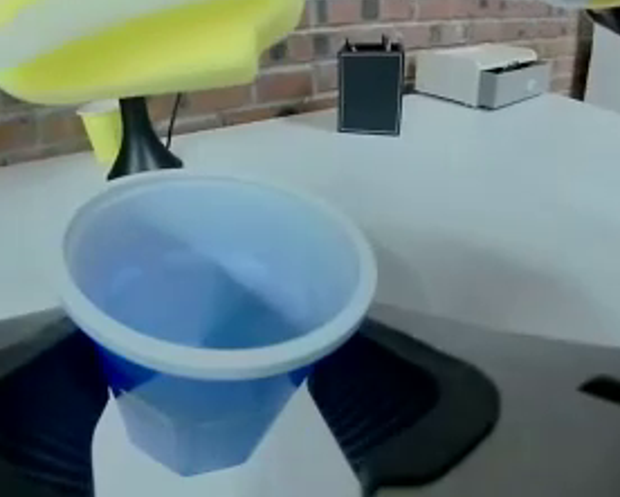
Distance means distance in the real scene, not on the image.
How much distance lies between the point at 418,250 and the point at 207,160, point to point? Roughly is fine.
about 27 cm

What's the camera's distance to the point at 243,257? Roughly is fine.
about 11 cm

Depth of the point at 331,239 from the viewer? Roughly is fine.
about 9 cm

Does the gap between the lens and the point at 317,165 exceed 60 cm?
no

